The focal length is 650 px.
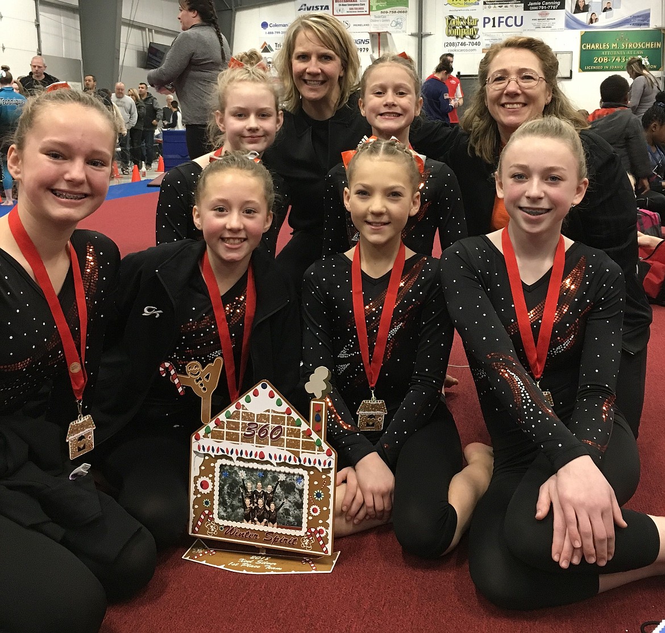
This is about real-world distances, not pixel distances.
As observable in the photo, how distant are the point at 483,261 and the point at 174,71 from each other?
9.77 feet

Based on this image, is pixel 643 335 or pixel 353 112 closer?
pixel 643 335

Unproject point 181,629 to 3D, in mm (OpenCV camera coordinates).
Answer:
(-295, 611, 1265)

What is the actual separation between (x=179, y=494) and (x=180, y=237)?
0.86 m

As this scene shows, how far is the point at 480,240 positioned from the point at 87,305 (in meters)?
0.96

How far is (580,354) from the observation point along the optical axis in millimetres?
1573

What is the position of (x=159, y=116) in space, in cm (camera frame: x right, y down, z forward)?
(-331, -383, 1246)

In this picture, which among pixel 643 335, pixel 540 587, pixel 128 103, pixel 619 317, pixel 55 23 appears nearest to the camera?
pixel 540 587

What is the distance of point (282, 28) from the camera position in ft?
47.1

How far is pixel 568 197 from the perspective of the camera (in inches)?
59.7

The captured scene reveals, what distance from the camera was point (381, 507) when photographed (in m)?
1.52

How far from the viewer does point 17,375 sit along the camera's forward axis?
137 cm

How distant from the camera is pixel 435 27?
13219 mm

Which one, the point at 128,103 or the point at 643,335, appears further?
the point at 128,103

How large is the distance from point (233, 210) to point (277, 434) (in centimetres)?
59

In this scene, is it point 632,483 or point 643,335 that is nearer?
point 632,483

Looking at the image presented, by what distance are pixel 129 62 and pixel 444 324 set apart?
14.1 meters

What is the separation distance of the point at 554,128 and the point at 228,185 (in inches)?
31.7

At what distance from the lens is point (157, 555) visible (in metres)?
1.48

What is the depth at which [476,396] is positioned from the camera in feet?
7.88

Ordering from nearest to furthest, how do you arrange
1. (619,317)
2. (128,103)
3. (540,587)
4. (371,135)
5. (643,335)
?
(540,587), (619,317), (643,335), (371,135), (128,103)

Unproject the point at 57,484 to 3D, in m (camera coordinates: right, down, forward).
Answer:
(-0.56, 0.34, 1.32)

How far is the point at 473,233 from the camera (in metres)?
2.25
